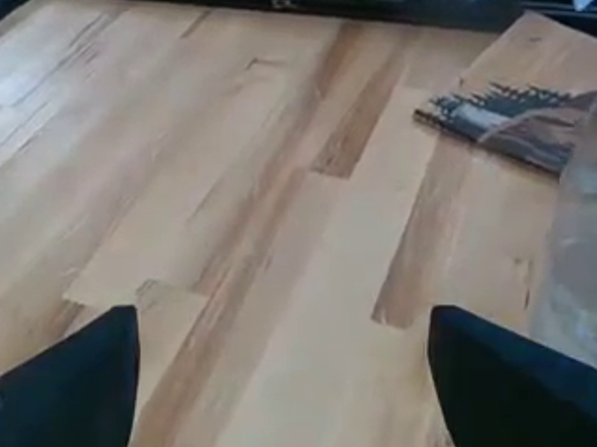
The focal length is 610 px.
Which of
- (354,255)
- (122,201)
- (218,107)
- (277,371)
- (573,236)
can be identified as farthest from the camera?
(218,107)

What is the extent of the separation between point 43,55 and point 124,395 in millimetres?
576

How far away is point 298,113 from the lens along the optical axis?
18.93 inches

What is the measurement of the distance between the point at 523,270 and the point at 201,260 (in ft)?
0.616

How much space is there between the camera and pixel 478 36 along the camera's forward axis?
21.45 inches

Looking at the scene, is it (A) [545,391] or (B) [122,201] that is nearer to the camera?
(A) [545,391]

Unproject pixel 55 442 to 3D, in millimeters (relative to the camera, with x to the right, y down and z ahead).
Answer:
(-28, 25, 65)

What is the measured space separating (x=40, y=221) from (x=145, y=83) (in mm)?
180

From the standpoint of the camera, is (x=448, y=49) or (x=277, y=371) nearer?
(x=277, y=371)

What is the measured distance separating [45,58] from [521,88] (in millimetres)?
432

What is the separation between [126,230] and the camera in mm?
397

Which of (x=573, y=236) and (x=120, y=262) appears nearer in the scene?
(x=573, y=236)

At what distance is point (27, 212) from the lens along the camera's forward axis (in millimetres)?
416

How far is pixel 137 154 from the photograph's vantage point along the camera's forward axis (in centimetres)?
45.7

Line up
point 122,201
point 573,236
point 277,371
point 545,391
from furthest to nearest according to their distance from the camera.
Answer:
point 122,201 → point 277,371 → point 573,236 → point 545,391

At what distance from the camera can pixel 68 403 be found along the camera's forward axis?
2.71 inches

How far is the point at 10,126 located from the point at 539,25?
1.461 ft

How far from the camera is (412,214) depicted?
39.4 cm

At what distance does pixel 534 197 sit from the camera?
1.299 ft

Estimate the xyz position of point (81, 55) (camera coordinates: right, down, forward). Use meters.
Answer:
(-0.214, -0.166, 0.578)

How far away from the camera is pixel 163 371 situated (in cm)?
31.9

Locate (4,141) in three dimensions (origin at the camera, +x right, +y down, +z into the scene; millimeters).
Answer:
(-245, -69, 482)

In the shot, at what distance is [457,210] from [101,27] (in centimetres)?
42.8
